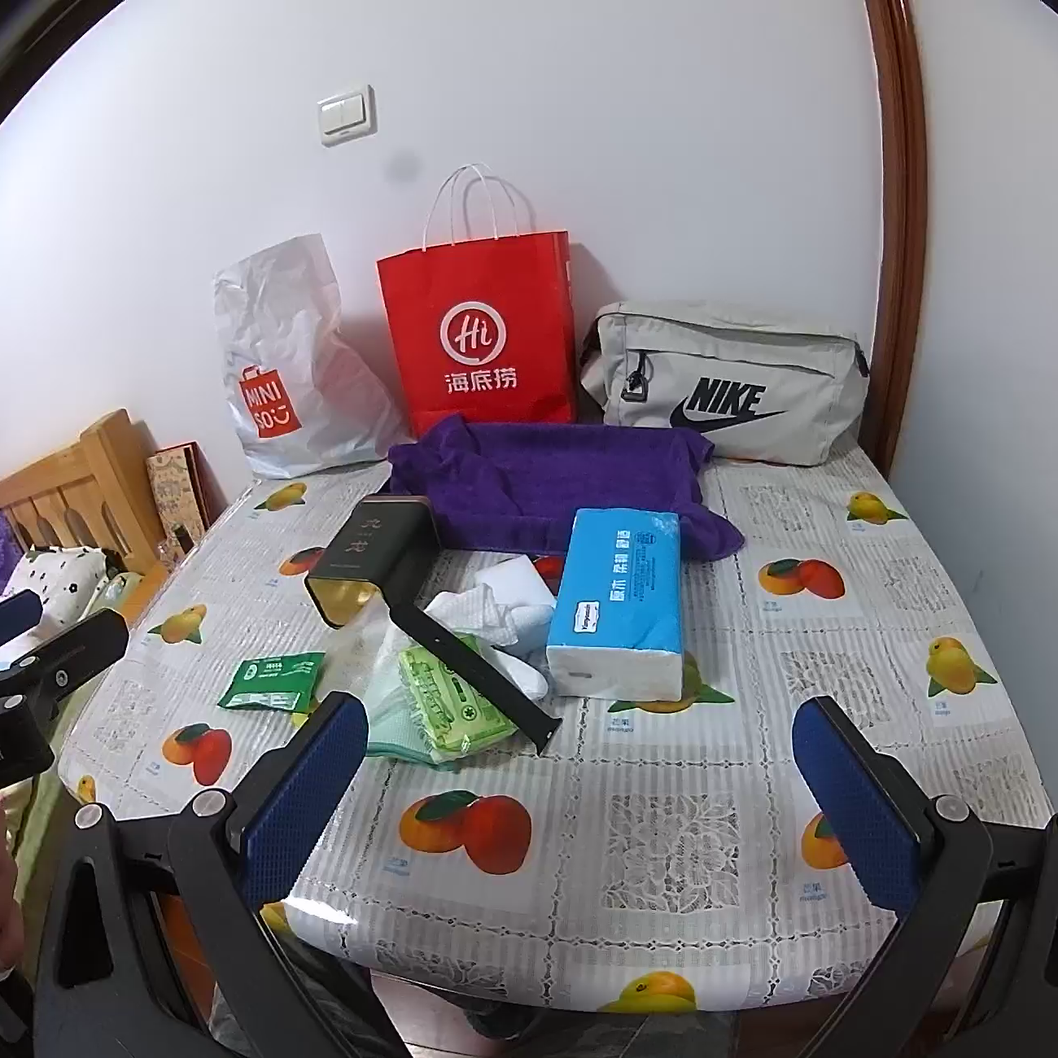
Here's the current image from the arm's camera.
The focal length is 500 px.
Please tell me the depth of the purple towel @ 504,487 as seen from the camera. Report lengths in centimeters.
55.4 cm.
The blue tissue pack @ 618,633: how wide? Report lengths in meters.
0.083 m.
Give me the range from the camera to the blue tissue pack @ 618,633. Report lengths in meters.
0.318 m.
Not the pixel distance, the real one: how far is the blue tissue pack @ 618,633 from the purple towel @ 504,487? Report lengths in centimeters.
28.9 cm.
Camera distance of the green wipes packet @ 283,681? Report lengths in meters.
0.331 m.
